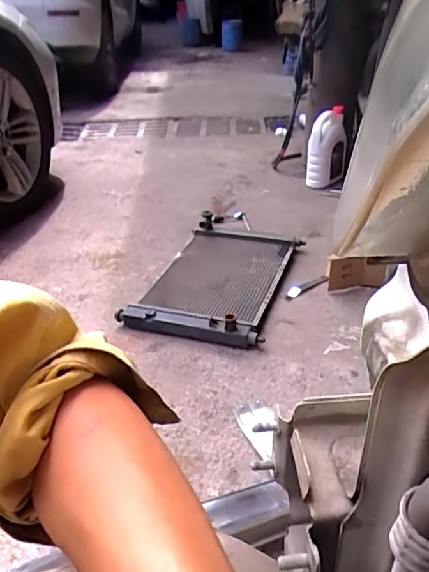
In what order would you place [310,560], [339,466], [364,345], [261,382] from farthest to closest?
[261,382] > [364,345] > [339,466] > [310,560]

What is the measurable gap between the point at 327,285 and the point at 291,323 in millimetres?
238

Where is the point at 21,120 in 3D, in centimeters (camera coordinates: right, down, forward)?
(-77.0, -65.8, 200.3)

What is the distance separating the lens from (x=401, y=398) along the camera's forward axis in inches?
8.82

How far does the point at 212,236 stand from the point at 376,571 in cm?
168.7

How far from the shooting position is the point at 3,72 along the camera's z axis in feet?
5.934

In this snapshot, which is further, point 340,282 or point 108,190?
point 108,190

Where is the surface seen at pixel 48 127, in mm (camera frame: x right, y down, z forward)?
(-694, -662, 2106)

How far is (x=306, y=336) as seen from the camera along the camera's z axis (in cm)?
136.4

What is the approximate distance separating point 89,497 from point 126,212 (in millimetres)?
2076

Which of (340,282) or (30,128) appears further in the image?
(30,128)

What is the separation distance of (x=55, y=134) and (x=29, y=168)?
0.269m

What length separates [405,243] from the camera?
0.172 metres

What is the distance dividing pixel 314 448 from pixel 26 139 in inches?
81.21

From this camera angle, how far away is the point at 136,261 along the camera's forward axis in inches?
70.23

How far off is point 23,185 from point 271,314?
47.47 inches

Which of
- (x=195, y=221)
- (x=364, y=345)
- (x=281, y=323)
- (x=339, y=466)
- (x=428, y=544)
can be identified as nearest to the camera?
(x=428, y=544)

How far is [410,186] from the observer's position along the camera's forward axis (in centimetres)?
13.8

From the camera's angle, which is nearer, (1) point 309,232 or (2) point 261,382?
(2) point 261,382

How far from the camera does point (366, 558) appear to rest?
12.03 inches

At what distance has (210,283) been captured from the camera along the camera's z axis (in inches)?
63.89

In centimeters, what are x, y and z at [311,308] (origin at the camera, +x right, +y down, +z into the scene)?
(28.7, 6.7, 148.3)

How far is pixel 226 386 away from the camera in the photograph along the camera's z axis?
118.2 cm
